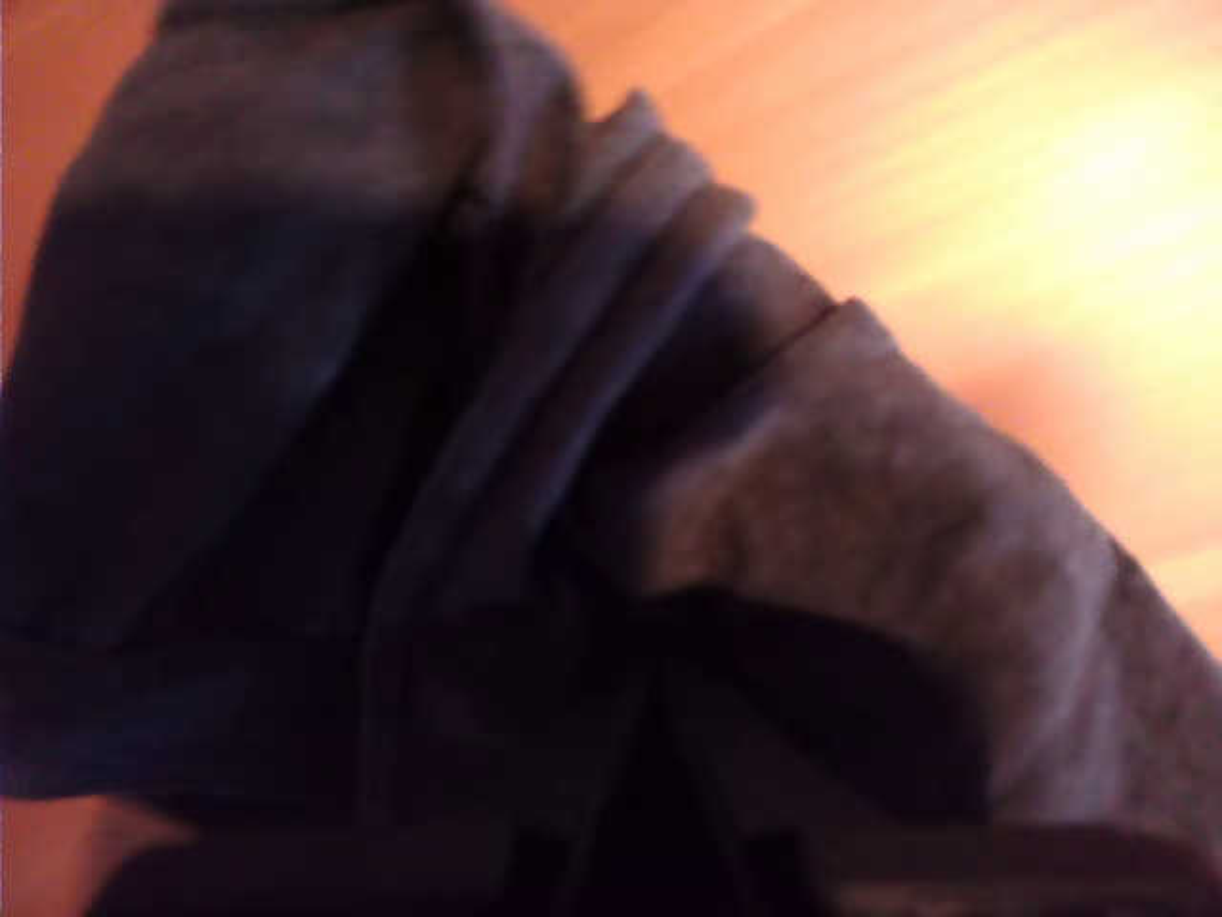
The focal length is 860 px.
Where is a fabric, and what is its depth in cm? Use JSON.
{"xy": [417, 377], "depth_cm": 12.5}
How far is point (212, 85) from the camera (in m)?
0.124
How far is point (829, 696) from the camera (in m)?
0.110
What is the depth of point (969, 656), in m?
0.106
